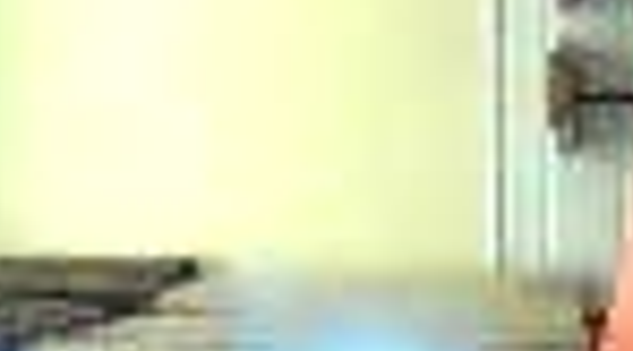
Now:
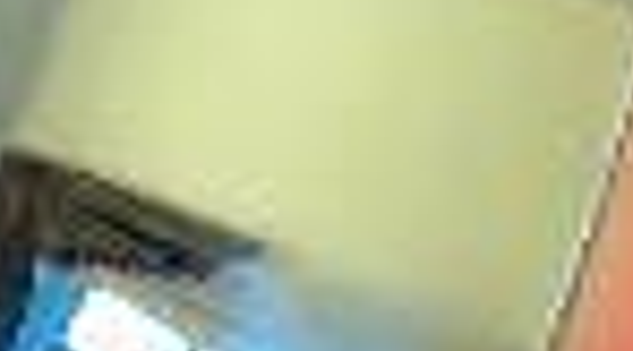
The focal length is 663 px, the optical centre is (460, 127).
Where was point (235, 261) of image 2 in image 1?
[174, 286]
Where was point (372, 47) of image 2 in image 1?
[232, 36]
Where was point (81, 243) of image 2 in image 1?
[20, 326]
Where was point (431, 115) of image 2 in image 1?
[311, 80]
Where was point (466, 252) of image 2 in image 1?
[387, 195]
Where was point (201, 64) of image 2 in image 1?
[70, 110]
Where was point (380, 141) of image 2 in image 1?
[271, 121]
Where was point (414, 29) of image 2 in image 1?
[268, 6]
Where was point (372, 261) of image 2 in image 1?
[302, 236]
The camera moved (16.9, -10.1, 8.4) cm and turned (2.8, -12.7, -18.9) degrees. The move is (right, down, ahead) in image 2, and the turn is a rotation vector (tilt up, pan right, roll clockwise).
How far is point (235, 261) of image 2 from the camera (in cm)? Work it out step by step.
In image 1: (174, 286)
Lens distortion: too large to triangulate
Estimated depth: about 260.1 cm
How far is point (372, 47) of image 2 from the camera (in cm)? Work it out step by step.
In image 1: (232, 36)
Lens distortion: too large to triangulate
Estimated depth: about 271.9 cm
